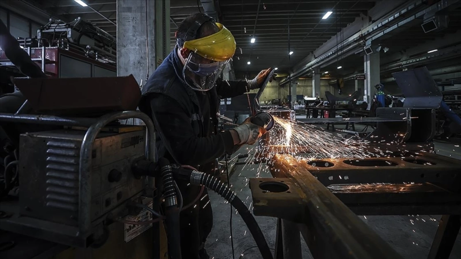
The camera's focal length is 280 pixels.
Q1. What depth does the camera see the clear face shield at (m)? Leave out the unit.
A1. 1.3

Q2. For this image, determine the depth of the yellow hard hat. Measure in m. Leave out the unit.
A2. 1.2

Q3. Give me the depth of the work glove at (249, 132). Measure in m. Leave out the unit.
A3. 1.4

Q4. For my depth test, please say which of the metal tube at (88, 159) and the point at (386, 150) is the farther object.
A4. point at (386, 150)

